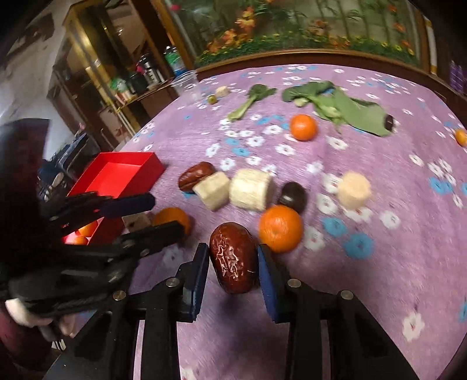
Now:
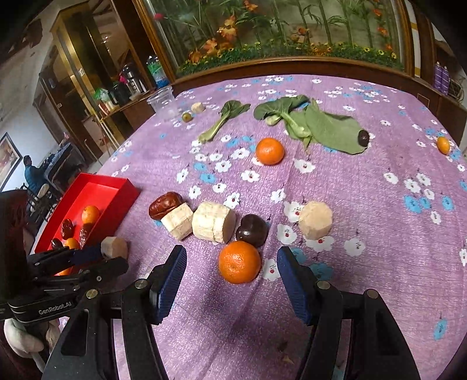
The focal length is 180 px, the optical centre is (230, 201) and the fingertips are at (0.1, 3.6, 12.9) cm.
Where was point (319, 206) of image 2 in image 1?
[357, 177]
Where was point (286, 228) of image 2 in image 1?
[325, 198]
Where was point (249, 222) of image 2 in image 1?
[291, 189]
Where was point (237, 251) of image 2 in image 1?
[279, 215]
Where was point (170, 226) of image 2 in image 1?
[204, 193]
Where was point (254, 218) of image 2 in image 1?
[295, 185]
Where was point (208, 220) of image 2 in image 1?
[249, 185]
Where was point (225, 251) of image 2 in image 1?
[266, 216]
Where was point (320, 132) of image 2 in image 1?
[349, 114]
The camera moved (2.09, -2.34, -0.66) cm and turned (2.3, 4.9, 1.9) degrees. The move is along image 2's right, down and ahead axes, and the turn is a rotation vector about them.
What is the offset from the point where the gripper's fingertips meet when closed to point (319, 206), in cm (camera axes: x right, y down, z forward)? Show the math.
Same point in image 1: (357, 177)
Lens distortion: too large to triangulate
Depth ≈ 14.0 cm
Right of the camera ≈ 7.6 cm
Down from the camera ≈ 0.4 cm
From the fingertips = (right, down, depth) − fingertips = (7.6, 0.4, 14.0) − (0.1, 3.6, 12.9) = (7.5, -3.2, 1.1) cm
Is that point where the fingertips would close? no
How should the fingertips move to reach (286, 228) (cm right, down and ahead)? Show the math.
Same point in image 1: (325, 198)
Lens distortion: too large to triangulate
Depth ≈ 15.5 cm
Right of the camera ≈ 5.0 cm
Down from the camera ≈ 2.4 cm
From the fingertips = (right, down, depth) − fingertips = (5.0, 2.4, 15.5) − (0.1, 3.6, 12.9) = (4.9, -1.2, 2.6) cm
Is that point where the fingertips would close? no
